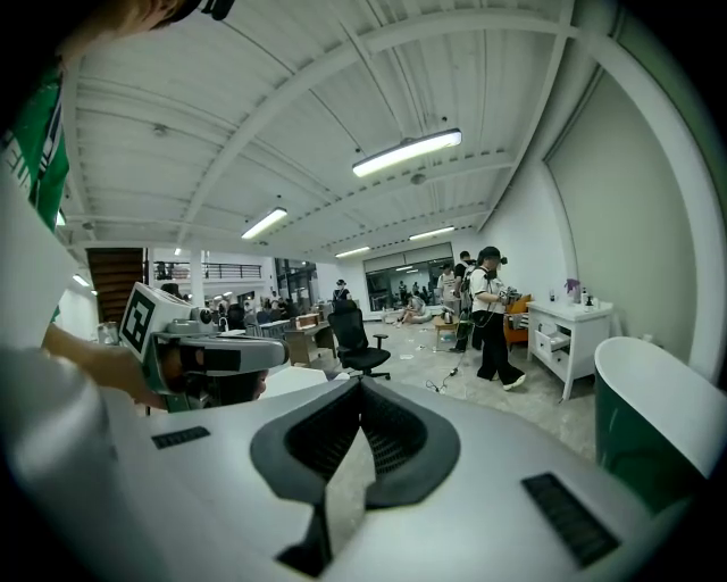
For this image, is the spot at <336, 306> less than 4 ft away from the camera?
No.
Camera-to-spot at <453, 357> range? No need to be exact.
Approx. 8 ft.
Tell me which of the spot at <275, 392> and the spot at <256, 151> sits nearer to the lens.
The spot at <275, 392>.
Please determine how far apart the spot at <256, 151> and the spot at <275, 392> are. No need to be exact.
Approx. 8 ft.
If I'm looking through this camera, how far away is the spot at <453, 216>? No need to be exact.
Approx. 12 ft.
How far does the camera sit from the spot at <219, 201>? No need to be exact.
Approx. 7 ft.
